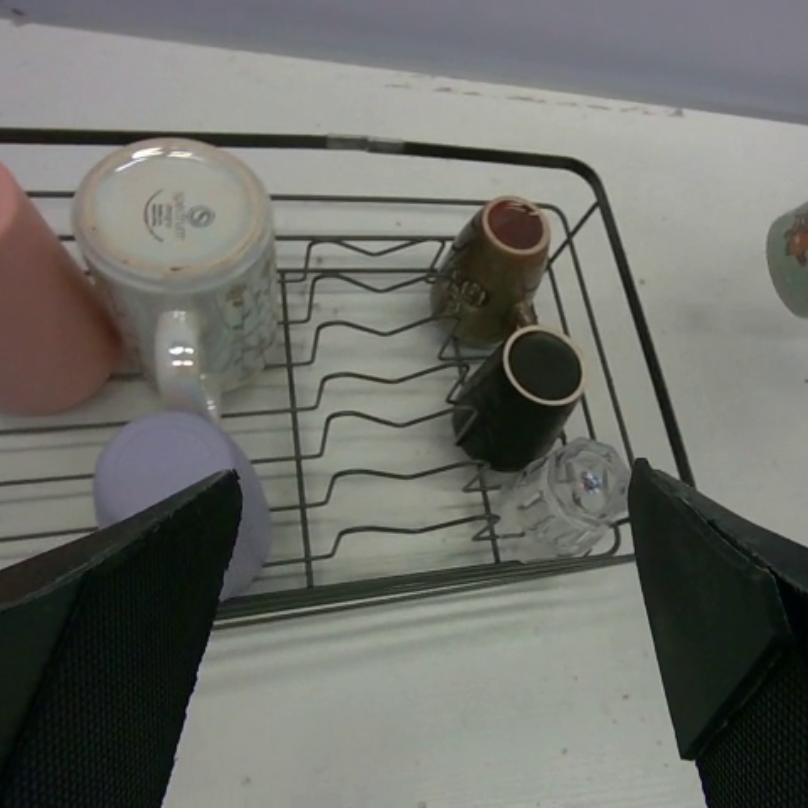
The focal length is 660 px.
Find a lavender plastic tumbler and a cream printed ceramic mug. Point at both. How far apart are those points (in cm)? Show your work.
Lavender plastic tumbler: pixel (162, 453), depth ≈ 26.4 cm
Cream printed ceramic mug: pixel (174, 217), depth ≈ 29.3 cm
Offset in the image plane ≈ 10.4 cm
Depth offset = 29.3 - 26.4 = 2.9 cm
Straight-line distance = sqrt(offset in the image plane^2 + depth offset^2) = sqrt(10.4^2 + 2.9^2) = 10.8 cm
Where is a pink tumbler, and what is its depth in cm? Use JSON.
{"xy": [15, 324], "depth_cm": 29.5}
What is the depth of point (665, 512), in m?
0.128
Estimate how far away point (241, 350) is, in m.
0.354
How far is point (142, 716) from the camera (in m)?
0.105
